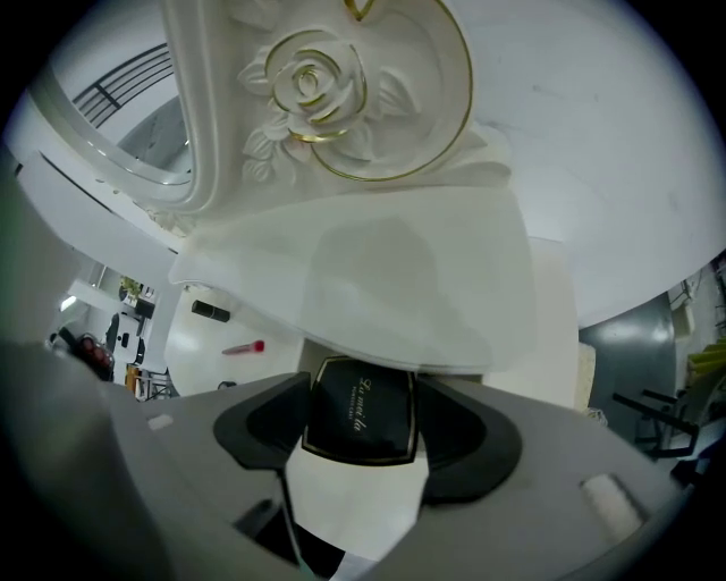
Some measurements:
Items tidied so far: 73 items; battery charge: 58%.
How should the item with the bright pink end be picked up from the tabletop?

Grip it gently across its narrow handle so that the pink end isn't squashed.

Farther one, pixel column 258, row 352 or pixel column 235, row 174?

pixel column 258, row 352

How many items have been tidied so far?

73 items

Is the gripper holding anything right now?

Yes, it has a dark case with a gold border and gold lettering between its jaws.

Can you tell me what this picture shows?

It is a fisheye view from a gripper at an ornate white dressing table with a carved rose, a mirror and a few small items on its surface.

